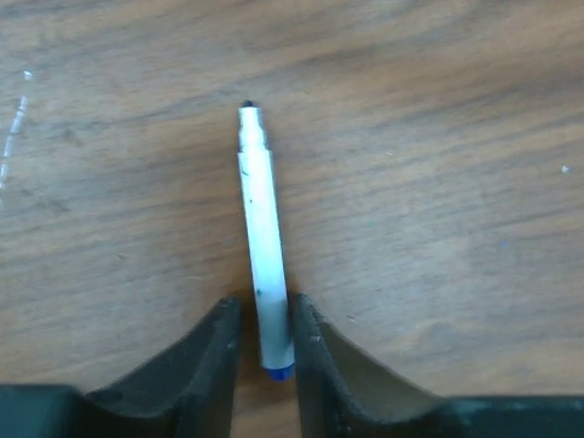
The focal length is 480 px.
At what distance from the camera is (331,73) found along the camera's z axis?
0.143 meters

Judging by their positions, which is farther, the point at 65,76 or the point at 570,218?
the point at 570,218

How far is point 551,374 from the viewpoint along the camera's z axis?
16.6cm

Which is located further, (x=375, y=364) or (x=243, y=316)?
(x=243, y=316)

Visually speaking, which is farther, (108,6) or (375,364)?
(108,6)

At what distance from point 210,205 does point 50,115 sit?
5.3 centimetres

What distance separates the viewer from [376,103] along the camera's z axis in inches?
5.74

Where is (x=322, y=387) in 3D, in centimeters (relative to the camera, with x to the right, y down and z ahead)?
(0.5, 2.9, 8.0)

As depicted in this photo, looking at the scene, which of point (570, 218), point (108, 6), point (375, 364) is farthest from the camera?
point (570, 218)

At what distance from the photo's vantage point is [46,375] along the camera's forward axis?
0.480ft

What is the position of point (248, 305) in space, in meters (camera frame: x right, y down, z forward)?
(-0.014, 0.028, 0.150)

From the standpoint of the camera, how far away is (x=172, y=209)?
144 millimetres

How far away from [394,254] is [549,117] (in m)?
0.063

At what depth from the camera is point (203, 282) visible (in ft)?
0.485

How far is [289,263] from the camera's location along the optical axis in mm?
150

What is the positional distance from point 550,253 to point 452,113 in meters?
0.057

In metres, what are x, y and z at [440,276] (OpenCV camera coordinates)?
(0.048, 0.019, 0.156)

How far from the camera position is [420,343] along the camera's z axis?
159mm

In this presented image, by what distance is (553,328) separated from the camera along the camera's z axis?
0.163m

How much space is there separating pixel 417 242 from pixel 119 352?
0.102m

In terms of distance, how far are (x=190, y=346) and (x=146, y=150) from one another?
0.066 meters

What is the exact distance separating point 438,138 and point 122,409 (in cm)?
12.1

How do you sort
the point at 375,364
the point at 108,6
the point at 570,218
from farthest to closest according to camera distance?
the point at 570,218 > the point at 108,6 > the point at 375,364
